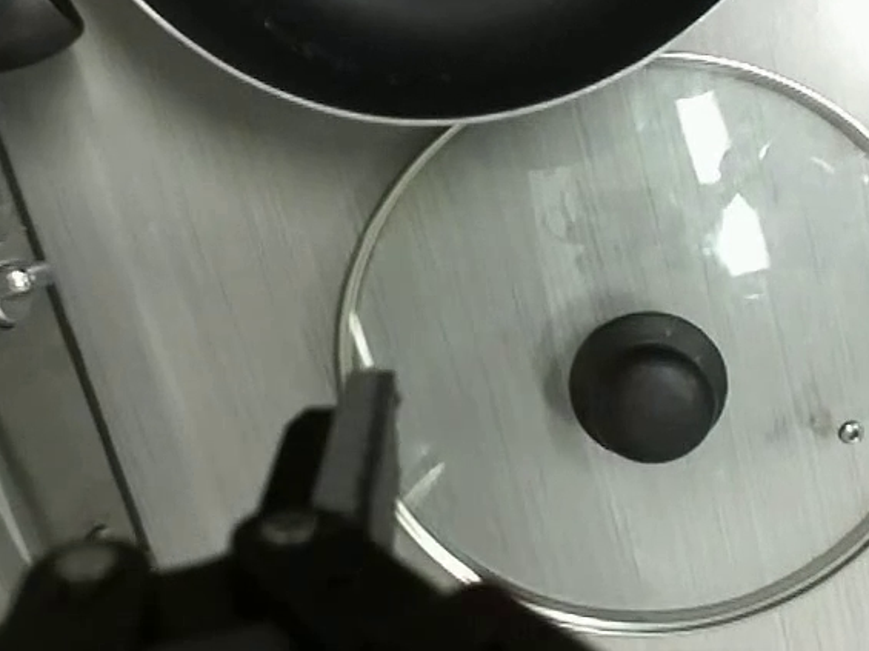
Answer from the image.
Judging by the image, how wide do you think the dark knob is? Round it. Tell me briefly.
The real-world width of the dark knob is close to 6 cm.
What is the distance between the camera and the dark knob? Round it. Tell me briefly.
Relative to the camera, the dark knob sits at a depth of 42 cm.
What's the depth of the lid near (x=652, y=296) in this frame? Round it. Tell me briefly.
Relative to the camera, the lid near (x=652, y=296) sits at a depth of 46 cm.
